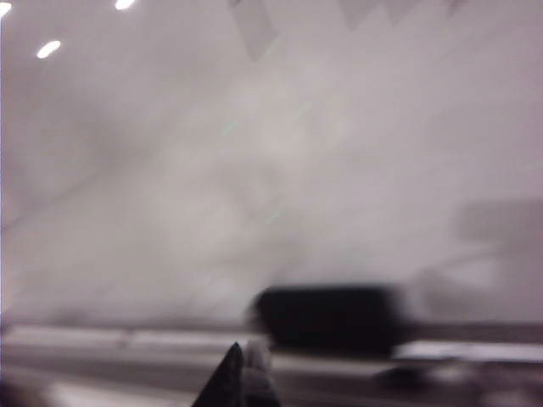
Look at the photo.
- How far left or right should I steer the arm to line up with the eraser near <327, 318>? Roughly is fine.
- 52 millimeters to the right
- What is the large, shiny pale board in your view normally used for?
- Writing and drawing with markers
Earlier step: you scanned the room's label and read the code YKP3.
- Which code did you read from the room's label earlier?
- The code I read from the room's label was YKP3.
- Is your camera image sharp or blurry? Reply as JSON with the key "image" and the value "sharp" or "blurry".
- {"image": "blurry"}
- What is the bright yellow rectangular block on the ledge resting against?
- The rectangular block on the ledge is black, not yellow, and it rests against the large pale board.
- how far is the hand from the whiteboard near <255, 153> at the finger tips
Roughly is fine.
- around 224 millimeters
